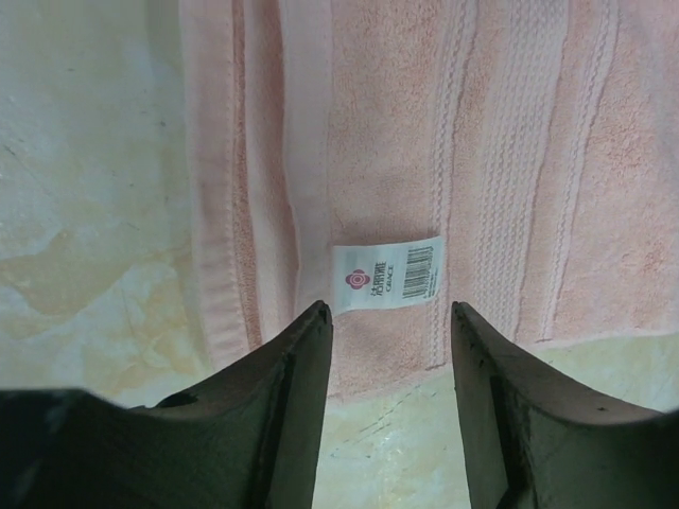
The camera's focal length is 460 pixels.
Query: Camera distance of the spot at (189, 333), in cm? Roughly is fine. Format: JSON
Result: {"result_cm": 19}
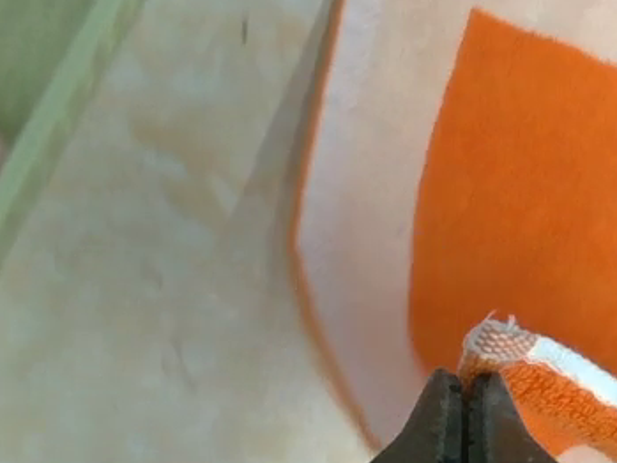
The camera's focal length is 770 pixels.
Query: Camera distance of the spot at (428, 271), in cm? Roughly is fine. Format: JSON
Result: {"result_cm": 31}
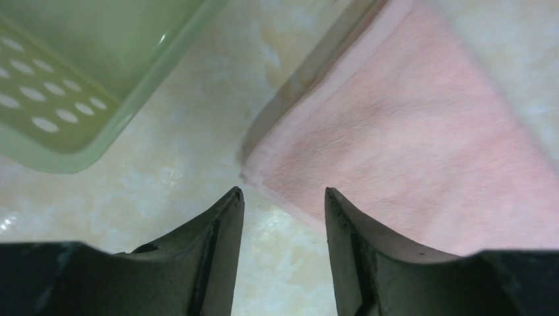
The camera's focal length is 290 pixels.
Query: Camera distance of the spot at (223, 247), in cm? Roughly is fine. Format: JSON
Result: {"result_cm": 10}
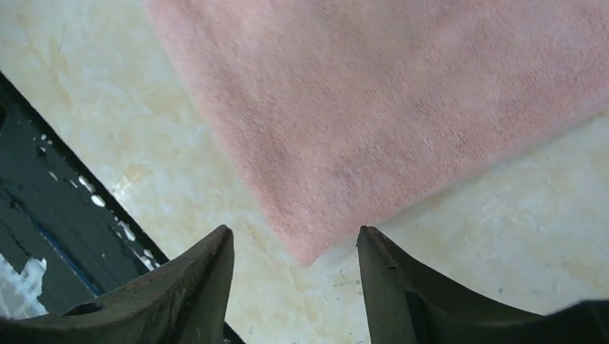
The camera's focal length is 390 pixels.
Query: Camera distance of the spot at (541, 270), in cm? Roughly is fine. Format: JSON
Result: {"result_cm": 21}
